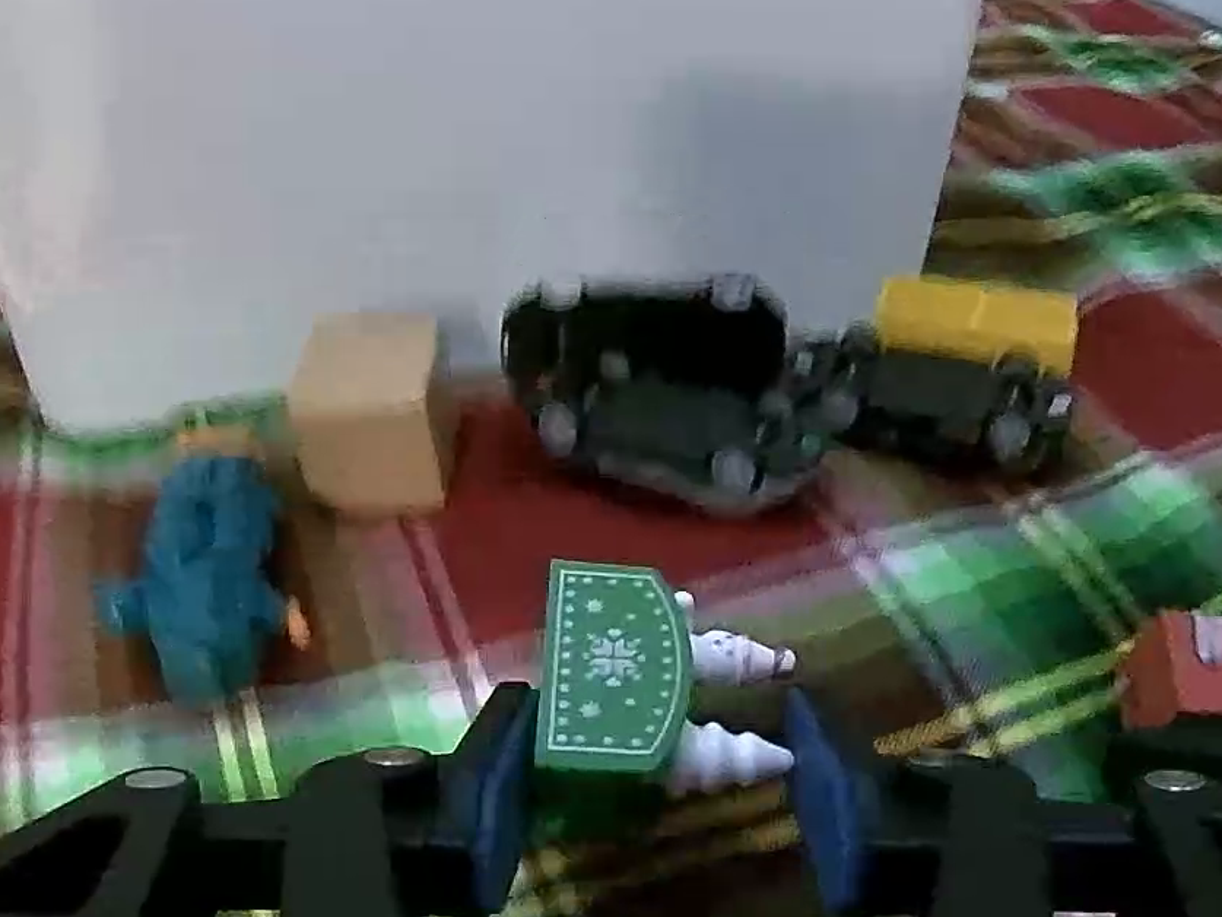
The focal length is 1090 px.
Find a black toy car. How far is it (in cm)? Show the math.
Location: (666, 390)
Edges: (524, 409), (822, 389)
Size in the image = sqrt((822 - 524)**2 + (409 - 389)**2) = 299 px
Actual size ~ 6.6 cm
Distance = focal length * actual size / size in the image = 1090 * 6.6 / 299 = 24.1 cm
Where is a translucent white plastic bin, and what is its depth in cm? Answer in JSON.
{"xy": [431, 41], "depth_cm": 20.6}
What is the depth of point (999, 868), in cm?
8.1
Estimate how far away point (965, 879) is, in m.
0.081
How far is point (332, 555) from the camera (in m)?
0.211
